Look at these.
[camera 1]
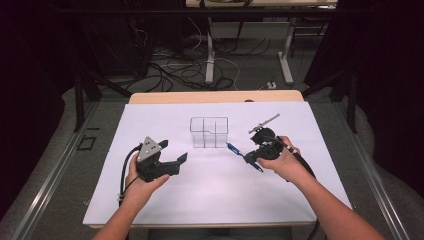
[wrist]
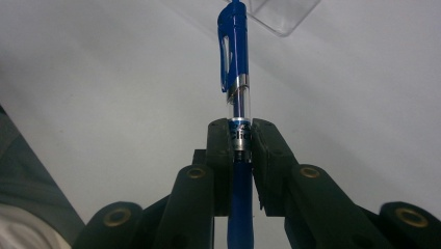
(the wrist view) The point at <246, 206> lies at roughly nine centimetres from the camera.
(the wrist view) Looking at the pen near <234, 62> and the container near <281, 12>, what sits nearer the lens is the pen.
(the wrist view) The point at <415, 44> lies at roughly nineteen centimetres from the camera.
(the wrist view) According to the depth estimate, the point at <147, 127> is twenty-three centimetres from the camera.
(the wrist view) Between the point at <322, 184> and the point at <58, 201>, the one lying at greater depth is the point at <58, 201>.
